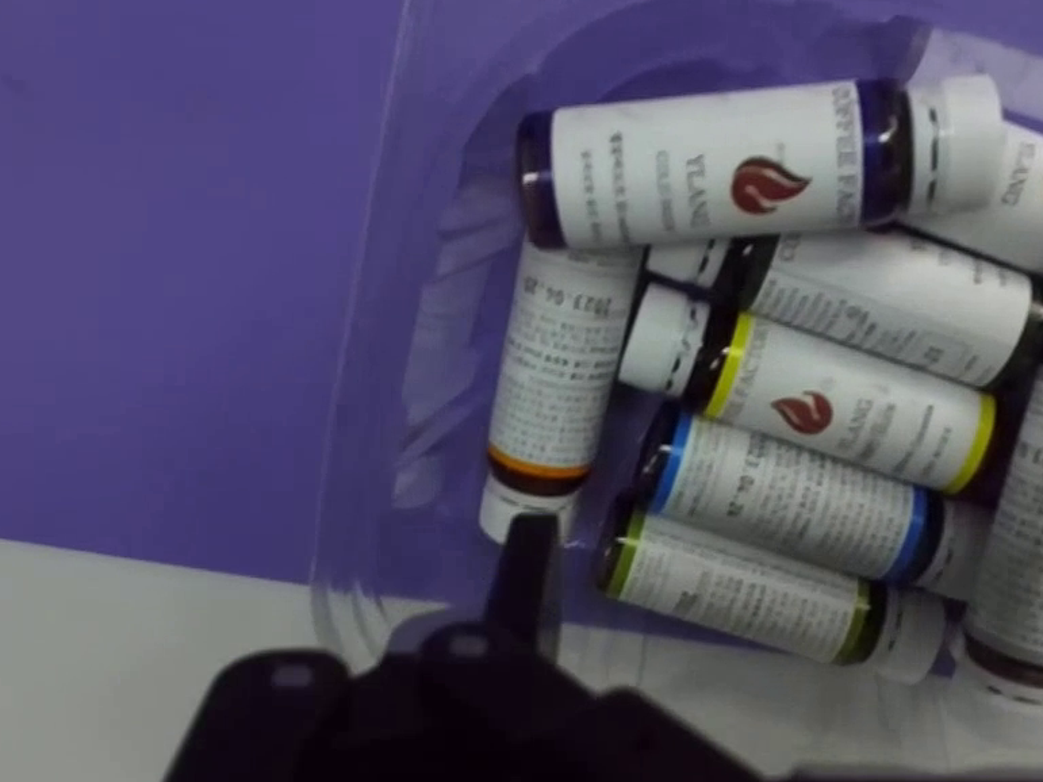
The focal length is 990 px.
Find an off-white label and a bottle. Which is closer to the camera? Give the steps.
Off-white label: pixel (727, 164), depth ≈ 16.0 cm
Bottle: pixel (763, 597), depth ≈ 21.6 cm
Compare the depths: 16.0 < 21.6
Answer: off-white label
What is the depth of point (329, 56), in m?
0.203
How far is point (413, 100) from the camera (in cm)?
20.4
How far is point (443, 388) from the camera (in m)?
0.229
